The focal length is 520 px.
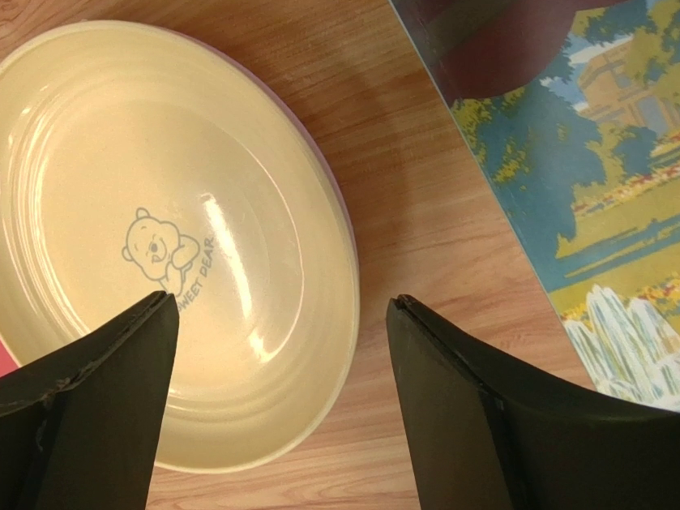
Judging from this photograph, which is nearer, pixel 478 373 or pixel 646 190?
pixel 478 373

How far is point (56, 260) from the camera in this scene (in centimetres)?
24.5

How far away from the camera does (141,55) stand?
0.185 meters

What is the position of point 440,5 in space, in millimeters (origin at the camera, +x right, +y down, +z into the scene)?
(31, -79, 166)

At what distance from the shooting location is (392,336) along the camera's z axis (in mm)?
146

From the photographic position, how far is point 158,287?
23.6 cm

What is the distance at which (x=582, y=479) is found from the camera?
0.189 ft

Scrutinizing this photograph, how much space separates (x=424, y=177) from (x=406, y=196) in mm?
10

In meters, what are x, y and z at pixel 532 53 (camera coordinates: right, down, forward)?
(0.059, -0.062, 0.166)

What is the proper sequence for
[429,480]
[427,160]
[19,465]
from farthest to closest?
[427,160], [429,480], [19,465]

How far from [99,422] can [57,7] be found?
20.6 cm

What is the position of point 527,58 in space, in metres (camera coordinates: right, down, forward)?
(0.057, -0.061, 0.167)

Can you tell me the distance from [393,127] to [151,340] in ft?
0.419

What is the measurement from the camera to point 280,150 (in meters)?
0.194

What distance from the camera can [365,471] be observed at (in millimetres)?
268

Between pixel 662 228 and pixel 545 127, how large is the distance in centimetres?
4.9

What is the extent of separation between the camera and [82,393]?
0.264 feet

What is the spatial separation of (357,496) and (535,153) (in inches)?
7.62

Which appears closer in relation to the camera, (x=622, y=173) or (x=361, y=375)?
(x=622, y=173)

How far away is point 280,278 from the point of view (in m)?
0.218

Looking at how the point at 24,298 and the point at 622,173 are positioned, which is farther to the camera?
the point at 24,298

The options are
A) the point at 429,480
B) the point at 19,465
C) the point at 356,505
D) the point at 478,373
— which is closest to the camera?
the point at 19,465

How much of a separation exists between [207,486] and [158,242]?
156 mm
